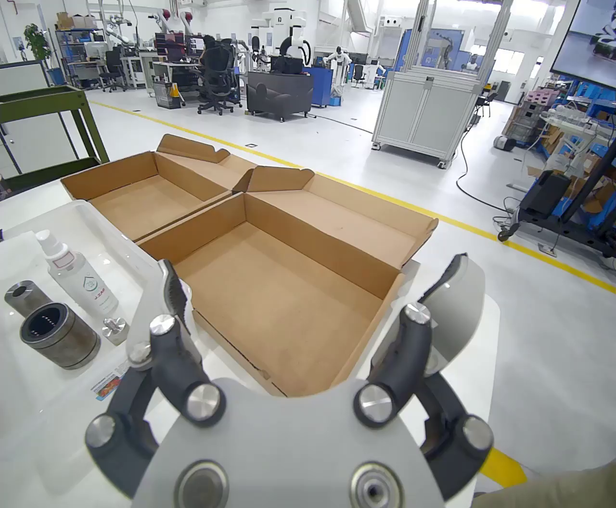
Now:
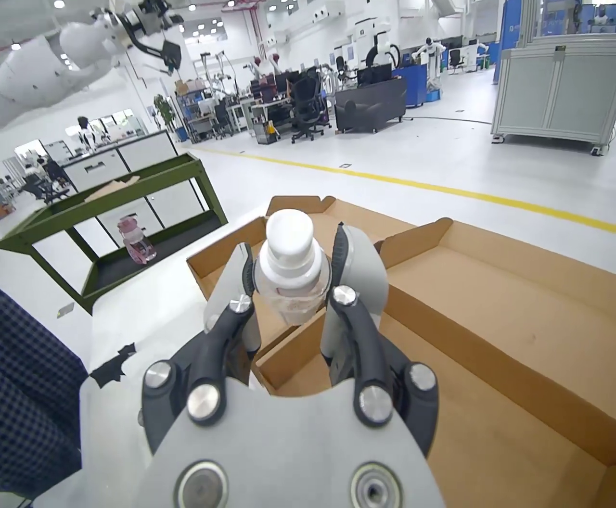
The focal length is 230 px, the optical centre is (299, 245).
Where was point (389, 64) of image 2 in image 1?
[300, 59]
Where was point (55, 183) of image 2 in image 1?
out of view
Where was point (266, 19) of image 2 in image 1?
out of view
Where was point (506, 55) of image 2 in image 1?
[391, 76]
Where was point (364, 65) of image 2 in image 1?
[277, 53]
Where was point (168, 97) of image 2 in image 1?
[44, 29]
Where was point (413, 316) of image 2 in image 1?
[272, 222]
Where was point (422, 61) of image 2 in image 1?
[331, 67]
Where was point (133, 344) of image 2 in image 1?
[1, 231]
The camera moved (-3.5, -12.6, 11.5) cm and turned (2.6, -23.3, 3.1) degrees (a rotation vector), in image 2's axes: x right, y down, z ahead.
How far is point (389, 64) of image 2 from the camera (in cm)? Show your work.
In image 1: (300, 59)
Lens distortion: too large to triangulate
Estimated depth ≈ 284.4 cm
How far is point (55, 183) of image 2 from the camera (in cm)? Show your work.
In image 1: out of view, so can't triangulate
Estimated depth ≈ 398.8 cm
